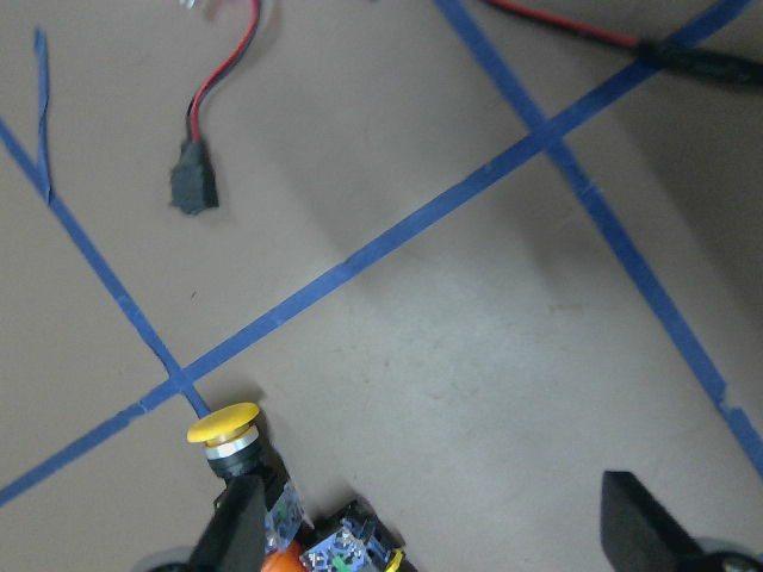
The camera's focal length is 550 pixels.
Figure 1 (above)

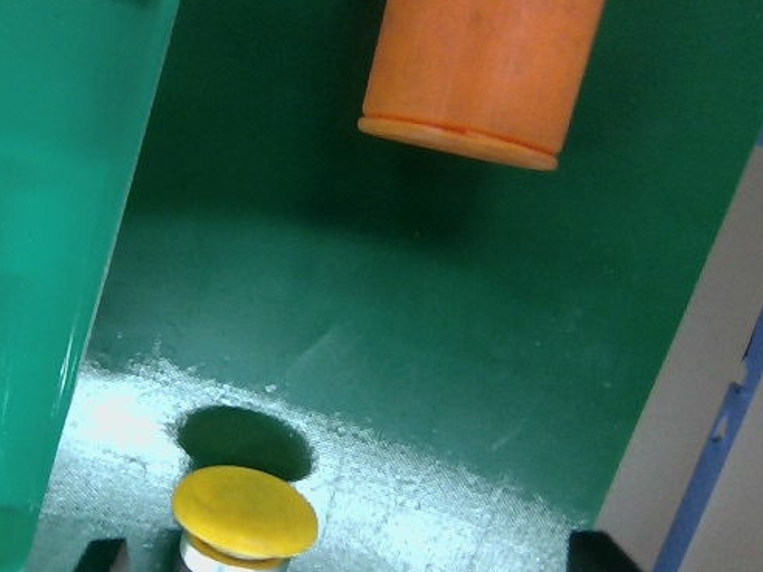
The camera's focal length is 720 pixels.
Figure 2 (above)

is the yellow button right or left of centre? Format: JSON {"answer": "left"}
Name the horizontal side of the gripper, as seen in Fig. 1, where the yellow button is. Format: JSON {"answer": "left"}
